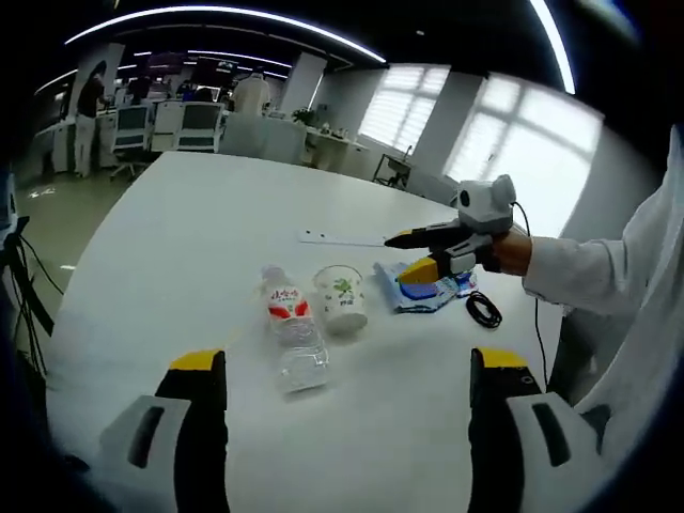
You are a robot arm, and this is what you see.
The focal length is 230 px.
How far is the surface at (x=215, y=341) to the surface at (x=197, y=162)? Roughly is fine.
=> 689 mm
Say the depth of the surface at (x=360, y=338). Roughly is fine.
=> 312 mm
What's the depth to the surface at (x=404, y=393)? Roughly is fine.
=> 251 mm
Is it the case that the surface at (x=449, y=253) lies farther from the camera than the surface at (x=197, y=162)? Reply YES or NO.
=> NO
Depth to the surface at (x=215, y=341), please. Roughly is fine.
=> 218 mm
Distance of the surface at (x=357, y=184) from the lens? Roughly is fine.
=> 1038 mm
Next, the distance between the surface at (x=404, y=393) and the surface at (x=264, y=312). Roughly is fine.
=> 219 mm
